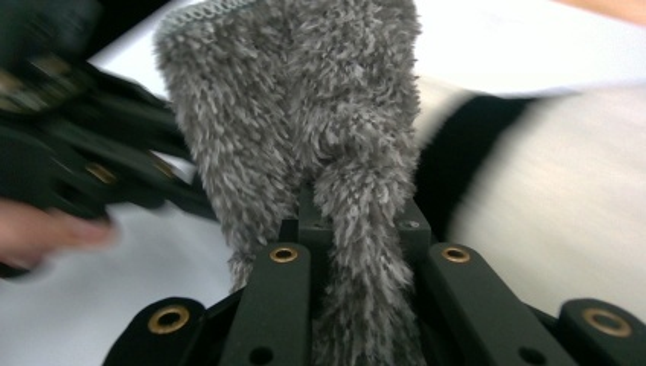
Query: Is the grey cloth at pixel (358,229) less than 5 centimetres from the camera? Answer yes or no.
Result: No
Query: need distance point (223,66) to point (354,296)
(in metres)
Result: 0.072 metres
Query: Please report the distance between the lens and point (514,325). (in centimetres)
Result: 5.2 centimetres
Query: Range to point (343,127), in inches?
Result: 3.3 inches
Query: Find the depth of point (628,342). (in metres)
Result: 0.050 metres
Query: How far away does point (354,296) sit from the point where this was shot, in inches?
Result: 2.9 inches
